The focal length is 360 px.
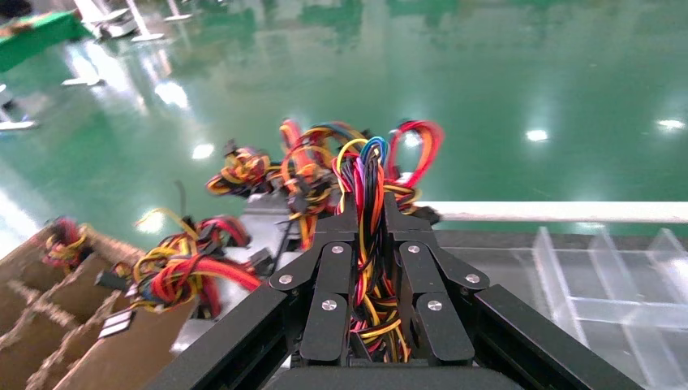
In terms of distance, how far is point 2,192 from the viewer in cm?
224.3

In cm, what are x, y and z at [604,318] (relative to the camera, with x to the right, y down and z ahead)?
(29.4, 13.6, 39.9)

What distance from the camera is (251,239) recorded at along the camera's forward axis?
34.4 centimetres

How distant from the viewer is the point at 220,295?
1.045ft

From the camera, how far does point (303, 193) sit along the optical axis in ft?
1.03

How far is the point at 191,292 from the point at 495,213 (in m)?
0.38

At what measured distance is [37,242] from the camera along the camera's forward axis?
0.50 metres

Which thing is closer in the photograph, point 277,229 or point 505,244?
point 277,229

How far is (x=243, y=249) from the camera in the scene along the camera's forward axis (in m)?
0.34

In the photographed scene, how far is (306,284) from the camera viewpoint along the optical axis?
99mm

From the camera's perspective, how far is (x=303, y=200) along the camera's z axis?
1.021 feet

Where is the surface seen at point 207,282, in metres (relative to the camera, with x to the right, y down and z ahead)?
(-0.123, 0.074, 0.313)

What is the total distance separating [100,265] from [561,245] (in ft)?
2.13

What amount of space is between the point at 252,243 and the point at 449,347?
288mm

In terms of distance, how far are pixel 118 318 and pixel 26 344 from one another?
1.085 feet

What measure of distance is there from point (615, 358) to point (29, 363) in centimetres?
71.0

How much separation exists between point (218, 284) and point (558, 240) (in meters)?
0.44

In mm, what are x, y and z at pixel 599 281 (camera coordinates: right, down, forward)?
(320, 104, 442)

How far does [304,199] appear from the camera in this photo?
31.2cm
